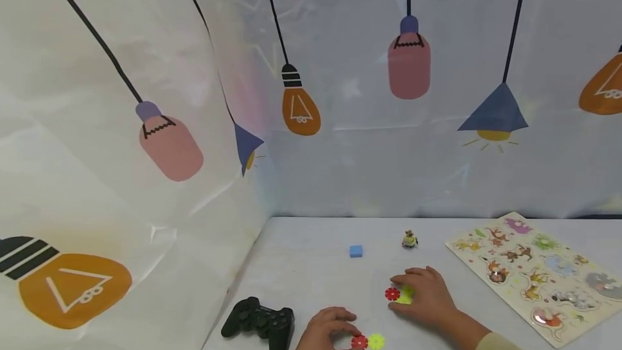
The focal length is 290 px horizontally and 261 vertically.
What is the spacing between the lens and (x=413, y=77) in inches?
21.68

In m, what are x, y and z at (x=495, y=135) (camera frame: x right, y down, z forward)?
(0.392, -0.096, 0.586)

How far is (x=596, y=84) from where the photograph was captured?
1.580 ft

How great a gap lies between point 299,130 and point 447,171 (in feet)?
1.206

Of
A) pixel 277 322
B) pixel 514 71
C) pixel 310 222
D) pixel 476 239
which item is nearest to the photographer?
pixel 514 71

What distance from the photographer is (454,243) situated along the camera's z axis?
65.8cm

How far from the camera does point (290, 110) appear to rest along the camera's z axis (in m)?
0.692

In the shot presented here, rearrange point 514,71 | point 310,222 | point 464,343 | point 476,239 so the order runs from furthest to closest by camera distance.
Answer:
point 310,222 → point 476,239 → point 514,71 → point 464,343

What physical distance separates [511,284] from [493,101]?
41.6 cm

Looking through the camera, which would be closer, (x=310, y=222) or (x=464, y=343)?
(x=464, y=343)

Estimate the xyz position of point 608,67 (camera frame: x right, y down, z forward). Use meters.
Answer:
(0.513, -0.208, 0.461)

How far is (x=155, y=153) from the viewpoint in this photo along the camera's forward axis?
1.660 ft

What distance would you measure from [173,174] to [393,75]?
44.1 centimetres

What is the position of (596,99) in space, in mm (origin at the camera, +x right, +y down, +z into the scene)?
(530, -159, 494)

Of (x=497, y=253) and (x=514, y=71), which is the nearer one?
(x=514, y=71)

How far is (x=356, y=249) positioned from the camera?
717mm

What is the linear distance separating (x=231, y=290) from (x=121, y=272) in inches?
12.31

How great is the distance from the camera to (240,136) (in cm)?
68.5

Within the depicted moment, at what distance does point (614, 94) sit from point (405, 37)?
15.82 inches

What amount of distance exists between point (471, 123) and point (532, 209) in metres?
0.317

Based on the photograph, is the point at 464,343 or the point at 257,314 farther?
the point at 257,314

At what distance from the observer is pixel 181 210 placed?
55.1cm

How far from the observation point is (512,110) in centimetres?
54.5
